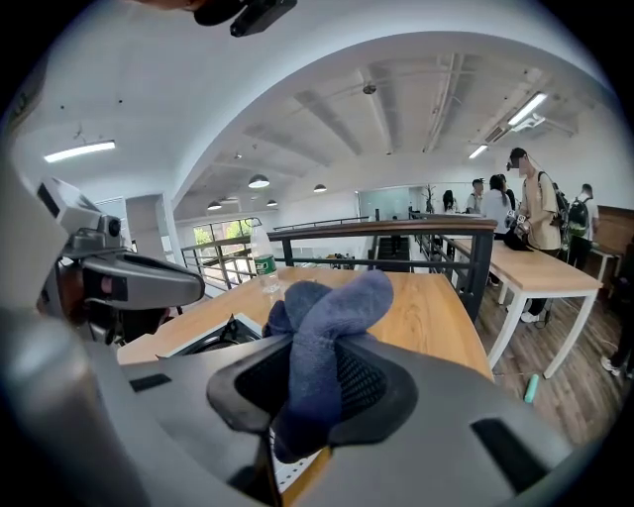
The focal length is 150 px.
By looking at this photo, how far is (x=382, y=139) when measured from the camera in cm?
358.6

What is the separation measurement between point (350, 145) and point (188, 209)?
19.180 ft

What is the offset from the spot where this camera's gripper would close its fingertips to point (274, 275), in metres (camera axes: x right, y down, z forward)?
(-0.171, 0.014, 0.529)

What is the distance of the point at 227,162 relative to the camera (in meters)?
3.53

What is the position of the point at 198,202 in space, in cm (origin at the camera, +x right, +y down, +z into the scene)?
(-420.9, -208.5, 437.8)

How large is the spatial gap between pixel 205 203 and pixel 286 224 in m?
3.69

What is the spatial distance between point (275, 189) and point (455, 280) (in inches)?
270.35

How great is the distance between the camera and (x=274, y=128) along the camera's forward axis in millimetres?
2758

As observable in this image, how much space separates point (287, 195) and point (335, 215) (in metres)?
2.38

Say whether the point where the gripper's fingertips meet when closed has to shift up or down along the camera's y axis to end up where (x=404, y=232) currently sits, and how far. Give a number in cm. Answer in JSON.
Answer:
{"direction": "up", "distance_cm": 19.5}

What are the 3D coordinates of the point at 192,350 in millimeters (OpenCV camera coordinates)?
(-250, 183, 225)

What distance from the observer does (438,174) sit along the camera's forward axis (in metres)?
3.77

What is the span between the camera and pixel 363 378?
0.214 feet

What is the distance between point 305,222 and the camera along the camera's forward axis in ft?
22.02

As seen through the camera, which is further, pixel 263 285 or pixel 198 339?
pixel 263 285

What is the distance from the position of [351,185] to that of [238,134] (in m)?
4.94

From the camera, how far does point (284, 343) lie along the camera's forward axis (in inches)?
3.39

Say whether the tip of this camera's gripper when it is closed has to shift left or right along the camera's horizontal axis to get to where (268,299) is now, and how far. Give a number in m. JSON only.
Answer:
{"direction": "left", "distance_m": 0.182}

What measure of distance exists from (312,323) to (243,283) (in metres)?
0.80

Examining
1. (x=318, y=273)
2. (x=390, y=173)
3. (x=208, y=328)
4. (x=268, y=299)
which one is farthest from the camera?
(x=390, y=173)

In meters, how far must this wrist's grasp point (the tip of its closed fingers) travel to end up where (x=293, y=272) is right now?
0.75

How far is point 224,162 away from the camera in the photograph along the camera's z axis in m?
3.48

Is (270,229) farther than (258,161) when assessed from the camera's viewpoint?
Yes

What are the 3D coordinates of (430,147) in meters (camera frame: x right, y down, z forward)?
(3.651, -3.618, 3.389)

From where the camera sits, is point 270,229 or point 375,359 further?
point 270,229

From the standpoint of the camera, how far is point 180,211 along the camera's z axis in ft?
12.97

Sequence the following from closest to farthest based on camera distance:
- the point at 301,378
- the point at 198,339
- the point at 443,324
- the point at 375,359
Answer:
1. the point at 375,359
2. the point at 301,378
3. the point at 198,339
4. the point at 443,324
